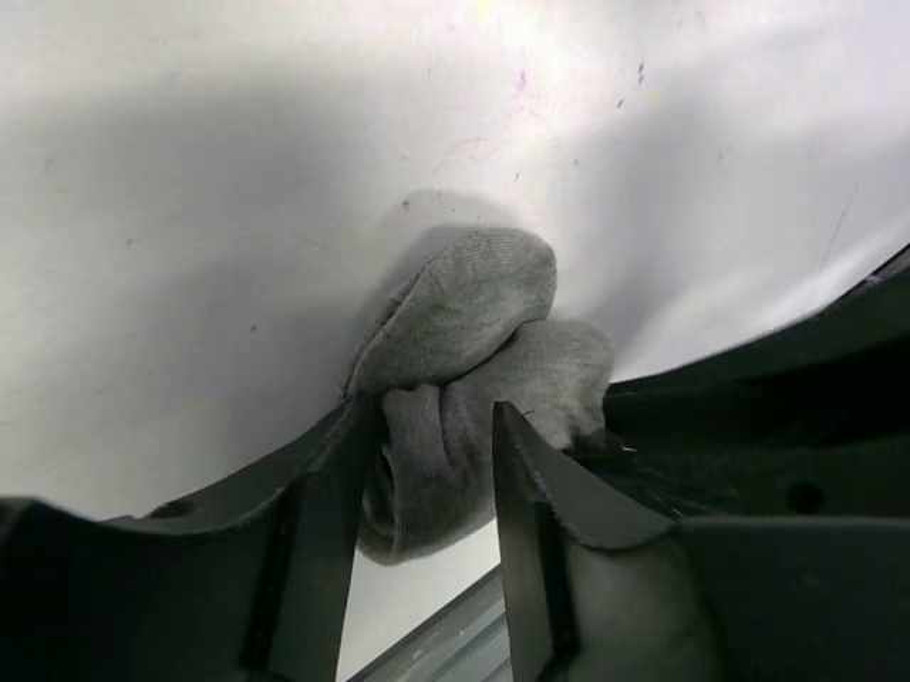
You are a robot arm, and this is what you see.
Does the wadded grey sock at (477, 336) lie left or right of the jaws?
Right
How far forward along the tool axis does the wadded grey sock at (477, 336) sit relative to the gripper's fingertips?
Roughly 1.3 in
